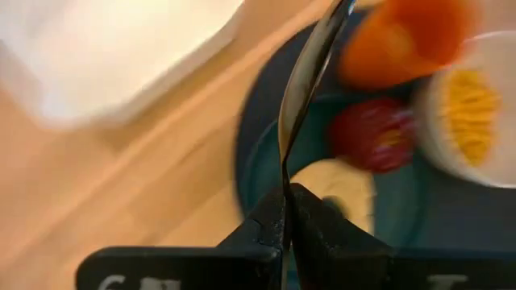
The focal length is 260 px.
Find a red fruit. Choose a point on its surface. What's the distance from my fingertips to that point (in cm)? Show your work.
Where the fingertips would meet: at (284, 193), depth ≈ 11.0 cm
Red fruit: at (372, 129), depth ≈ 22.1 cm
Ahead = object depth - fingertip depth = 22.1 - 11.0 = 11.1 cm
Right of the fingertips ≈ 8.5 cm
Down from the fingertips ≈ -3.5 cm
Straight-line distance = √(ahead² + right² + down²) = √(11.1² + 8.5² + (-3.5)²) = 14.4 cm
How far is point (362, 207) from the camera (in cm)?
28.1
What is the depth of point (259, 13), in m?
0.29
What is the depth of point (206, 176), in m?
0.28
